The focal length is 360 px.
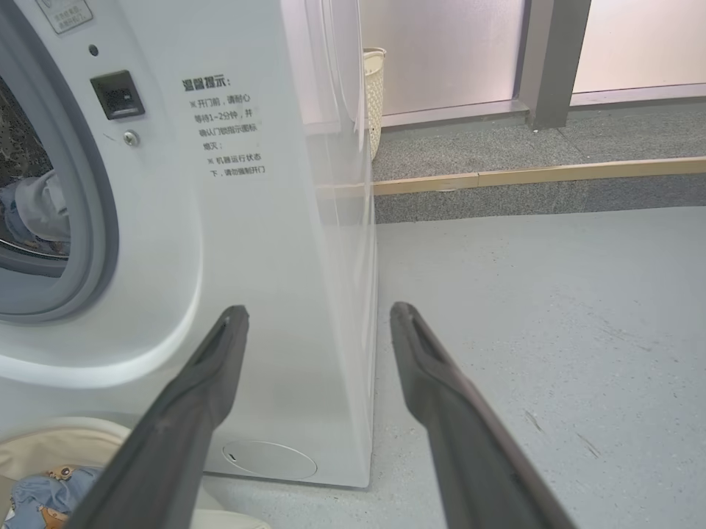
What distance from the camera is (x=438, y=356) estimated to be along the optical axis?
0.286 ft

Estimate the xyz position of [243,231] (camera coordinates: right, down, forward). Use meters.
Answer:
(-0.064, -0.019, 0.204)

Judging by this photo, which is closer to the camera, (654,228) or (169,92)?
(169,92)

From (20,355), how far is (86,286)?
0.589 ft

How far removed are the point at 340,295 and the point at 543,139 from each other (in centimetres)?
91.4

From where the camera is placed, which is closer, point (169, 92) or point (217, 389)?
point (217, 389)

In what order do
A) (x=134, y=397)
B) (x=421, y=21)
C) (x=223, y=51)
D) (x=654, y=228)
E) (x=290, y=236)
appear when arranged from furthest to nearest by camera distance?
(x=421, y=21) > (x=654, y=228) > (x=134, y=397) > (x=290, y=236) > (x=223, y=51)

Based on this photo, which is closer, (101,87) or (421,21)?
(101,87)

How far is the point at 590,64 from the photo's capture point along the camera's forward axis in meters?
1.001

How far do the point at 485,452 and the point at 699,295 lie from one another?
2.796 ft

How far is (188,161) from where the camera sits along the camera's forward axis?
179mm

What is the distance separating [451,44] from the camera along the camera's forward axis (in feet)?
3.345

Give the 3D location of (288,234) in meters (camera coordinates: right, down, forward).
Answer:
(-0.037, -0.017, 0.204)

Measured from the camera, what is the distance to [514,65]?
3.439ft

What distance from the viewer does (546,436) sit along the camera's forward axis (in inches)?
20.07

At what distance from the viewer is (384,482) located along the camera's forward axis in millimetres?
473

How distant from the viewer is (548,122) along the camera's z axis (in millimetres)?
999

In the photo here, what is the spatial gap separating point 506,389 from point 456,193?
1.569ft

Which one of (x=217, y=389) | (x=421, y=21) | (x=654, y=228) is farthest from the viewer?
(x=421, y=21)

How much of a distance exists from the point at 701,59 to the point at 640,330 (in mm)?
849

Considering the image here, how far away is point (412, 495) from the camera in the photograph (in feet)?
1.513

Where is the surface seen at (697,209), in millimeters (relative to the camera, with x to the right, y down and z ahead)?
(778, -126, 865)

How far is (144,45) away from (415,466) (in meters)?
0.528
